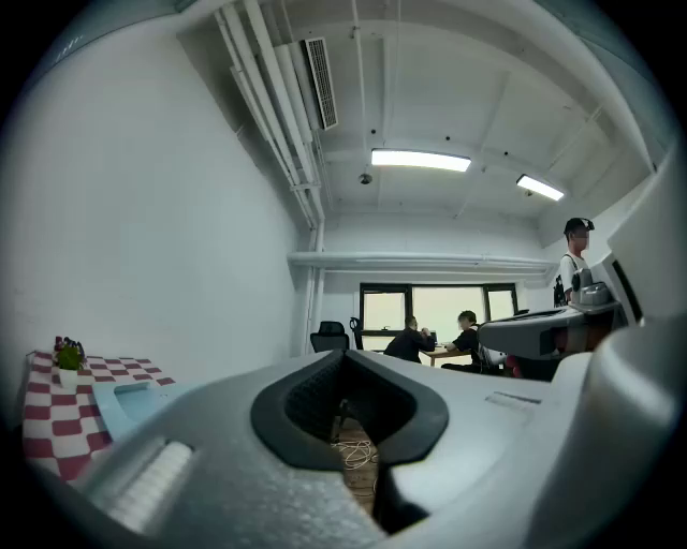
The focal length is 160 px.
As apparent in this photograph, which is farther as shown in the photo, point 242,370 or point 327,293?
point 327,293

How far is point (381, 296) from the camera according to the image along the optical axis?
2.82 meters

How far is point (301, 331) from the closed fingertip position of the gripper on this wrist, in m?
2.65

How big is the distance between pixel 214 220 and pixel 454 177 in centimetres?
317.7

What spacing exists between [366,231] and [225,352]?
254.0 cm

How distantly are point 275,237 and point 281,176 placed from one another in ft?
3.00

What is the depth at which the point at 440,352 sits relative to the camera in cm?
163.6

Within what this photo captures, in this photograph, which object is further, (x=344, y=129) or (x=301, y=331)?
(x=301, y=331)

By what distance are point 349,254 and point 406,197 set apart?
1565 millimetres

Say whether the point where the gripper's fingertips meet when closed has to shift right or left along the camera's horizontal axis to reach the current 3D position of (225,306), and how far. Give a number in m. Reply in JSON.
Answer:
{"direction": "left", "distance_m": 0.985}

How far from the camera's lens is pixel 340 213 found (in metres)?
2.84

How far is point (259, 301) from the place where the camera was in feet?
5.56

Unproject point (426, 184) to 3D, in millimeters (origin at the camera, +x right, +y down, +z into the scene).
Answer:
(1410, -1498, 2295)

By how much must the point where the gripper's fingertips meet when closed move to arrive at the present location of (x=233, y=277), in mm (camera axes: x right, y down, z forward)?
(-971, -39, 1192)

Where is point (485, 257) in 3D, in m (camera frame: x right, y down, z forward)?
(2.253, -0.276, 2.036)

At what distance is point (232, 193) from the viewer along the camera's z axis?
3.936ft

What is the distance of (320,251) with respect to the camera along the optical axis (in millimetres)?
2359

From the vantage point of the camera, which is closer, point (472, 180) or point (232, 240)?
point (232, 240)

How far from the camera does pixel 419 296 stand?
273.0cm

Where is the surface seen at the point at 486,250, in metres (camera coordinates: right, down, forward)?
(2.736, -0.475, 2.435)

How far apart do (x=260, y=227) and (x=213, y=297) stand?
3.077ft

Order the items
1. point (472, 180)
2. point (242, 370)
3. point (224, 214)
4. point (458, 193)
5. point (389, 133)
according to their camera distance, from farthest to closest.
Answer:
1. point (458, 193)
2. point (472, 180)
3. point (389, 133)
4. point (242, 370)
5. point (224, 214)

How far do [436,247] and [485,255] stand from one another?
2.680 ft

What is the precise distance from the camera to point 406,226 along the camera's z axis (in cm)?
267.5

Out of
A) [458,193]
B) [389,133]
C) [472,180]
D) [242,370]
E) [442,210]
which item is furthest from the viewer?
[442,210]

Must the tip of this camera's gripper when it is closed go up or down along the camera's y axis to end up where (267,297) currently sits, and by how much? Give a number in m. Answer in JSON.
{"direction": "down", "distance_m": 0.216}

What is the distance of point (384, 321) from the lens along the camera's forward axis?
106.76 inches
